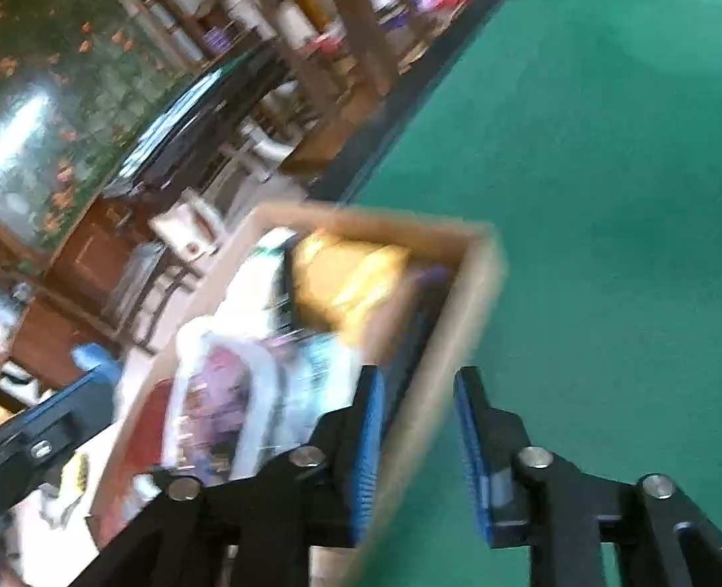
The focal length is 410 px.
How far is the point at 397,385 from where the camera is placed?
7.83 inches

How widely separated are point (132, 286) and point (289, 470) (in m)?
1.697

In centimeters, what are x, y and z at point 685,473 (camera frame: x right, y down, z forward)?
(12.2, 7.3, 11.0)

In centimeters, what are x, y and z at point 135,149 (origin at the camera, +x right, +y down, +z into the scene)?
(-106.2, -63.5, 160.1)

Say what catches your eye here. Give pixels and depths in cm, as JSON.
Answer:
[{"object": "cardboard box", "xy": [474, 278], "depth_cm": 18.7}]

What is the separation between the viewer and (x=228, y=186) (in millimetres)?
2726

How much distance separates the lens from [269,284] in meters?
0.268

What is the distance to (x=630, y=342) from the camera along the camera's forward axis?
0.152m

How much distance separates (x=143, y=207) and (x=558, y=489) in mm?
1692

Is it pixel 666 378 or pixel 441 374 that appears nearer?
pixel 666 378

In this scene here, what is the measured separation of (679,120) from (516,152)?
0.121m

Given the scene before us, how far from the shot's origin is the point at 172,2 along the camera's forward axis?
232.7 cm

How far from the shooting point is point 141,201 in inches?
54.15

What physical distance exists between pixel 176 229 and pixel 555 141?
7.542 ft

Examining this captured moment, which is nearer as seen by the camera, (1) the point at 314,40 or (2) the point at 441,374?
(2) the point at 441,374

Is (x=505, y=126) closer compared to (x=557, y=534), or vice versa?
(x=557, y=534)

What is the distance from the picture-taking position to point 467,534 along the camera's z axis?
151 millimetres

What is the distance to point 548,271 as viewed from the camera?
197mm
